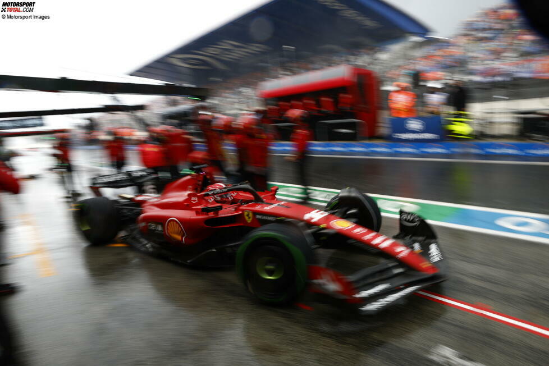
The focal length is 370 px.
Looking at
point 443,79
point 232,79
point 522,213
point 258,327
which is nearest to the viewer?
point 258,327

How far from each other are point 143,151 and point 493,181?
7379 millimetres

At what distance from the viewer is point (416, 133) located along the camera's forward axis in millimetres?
11453

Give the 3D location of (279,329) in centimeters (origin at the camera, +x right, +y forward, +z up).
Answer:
(4, 291, -115)

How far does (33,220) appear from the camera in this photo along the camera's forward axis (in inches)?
295

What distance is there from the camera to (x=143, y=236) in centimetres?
471

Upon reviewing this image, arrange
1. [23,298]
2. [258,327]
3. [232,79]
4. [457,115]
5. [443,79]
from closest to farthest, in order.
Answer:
1. [258,327]
2. [23,298]
3. [457,115]
4. [443,79]
5. [232,79]

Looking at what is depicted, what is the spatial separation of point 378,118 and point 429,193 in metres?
7.37

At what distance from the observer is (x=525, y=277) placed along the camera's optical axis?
11.6 feet

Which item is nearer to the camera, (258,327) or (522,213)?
(258,327)

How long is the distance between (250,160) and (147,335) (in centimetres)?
437

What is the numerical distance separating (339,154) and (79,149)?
24109 mm

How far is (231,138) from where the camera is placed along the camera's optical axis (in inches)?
287

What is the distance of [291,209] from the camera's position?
3670mm

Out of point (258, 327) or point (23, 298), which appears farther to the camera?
point (23, 298)

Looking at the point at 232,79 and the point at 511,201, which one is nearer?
the point at 511,201

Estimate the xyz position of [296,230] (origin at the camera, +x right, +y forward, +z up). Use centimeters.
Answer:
(19, 322, -42)

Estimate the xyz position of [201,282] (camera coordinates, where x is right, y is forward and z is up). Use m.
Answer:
(-0.75, 3.83, -1.02)

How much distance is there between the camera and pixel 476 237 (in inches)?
185

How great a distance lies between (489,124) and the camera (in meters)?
10.7

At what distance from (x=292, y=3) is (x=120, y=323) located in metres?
21.7

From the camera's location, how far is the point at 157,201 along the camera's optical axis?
4.77 m

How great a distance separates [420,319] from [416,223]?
1.11 meters
